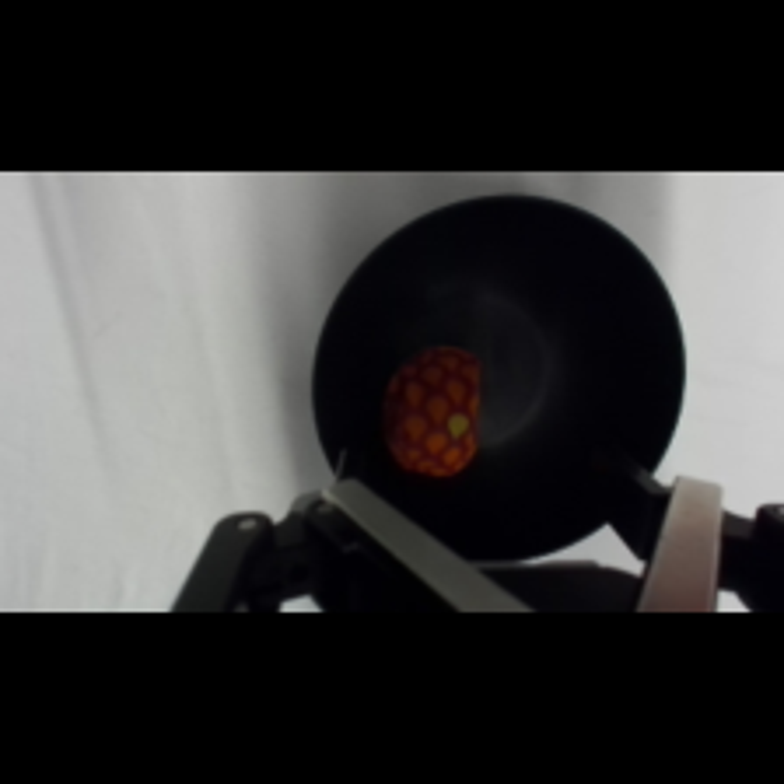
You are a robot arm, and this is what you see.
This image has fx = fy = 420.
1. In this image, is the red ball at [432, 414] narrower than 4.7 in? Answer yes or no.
Yes.
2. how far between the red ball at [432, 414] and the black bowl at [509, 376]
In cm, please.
Approximately 5.4 cm.
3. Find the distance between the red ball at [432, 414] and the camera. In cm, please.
Approximately 23.7 cm.
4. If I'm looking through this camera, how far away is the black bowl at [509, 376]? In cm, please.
Approximately 25.2 cm.
